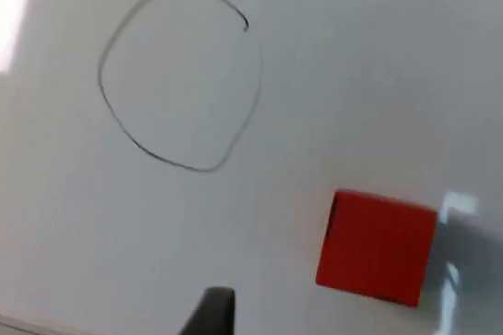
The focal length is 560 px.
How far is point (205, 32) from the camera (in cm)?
36.2
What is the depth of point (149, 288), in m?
0.356
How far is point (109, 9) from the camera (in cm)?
38.0
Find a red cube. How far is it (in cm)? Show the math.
Location: (379, 236)
Opposite edges: (326, 235), (427, 258)
Size in pixels = √((427 − 326)² + (258 − 235)²) = 104 px
True size ≈ 4.9 cm
Distance from the camera = focal length × true size ÷ size in pixels = 560 × 4.9 ÷ 104 = 26.4 cm
